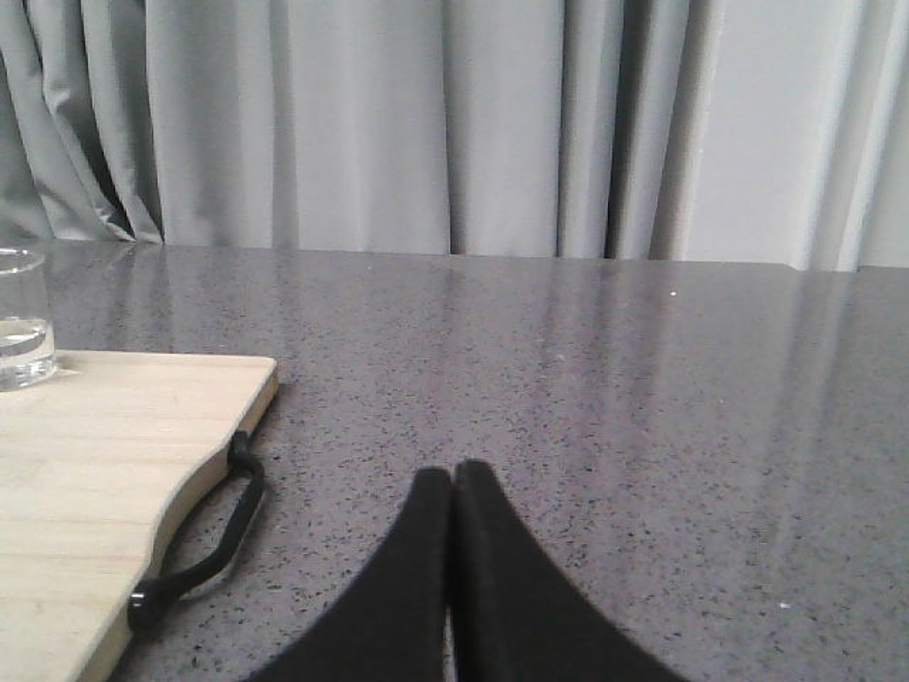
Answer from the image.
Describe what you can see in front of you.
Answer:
A dark, speckled tabletop stretches back to a pale grey curtain. On the left is a light wooden board with a black handle on its edge and a clear glass container on top. The dark tips of your gripper show at the bottom of the view.
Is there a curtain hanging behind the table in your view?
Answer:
Yes, a pale grey curtain hangs behind the table.
Estimate the left/right move needed to align the gripper with the black strap at pixel (247, 517). Answer in a sentence.
Answer:
Seen from the wrist camera, the black strap at pixel (247, 517) is offset from the fingertips by 0.082 metres to the left.
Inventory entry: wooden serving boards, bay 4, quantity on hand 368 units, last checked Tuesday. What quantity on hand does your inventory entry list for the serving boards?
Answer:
368 units
Estimate the distance between the camera and the black strap at pixel (247, 517). Answer in a sentence.
Answer:
Along the camera's viewing axis, the black strap at pixel (247, 517) is 0.274 metres out.
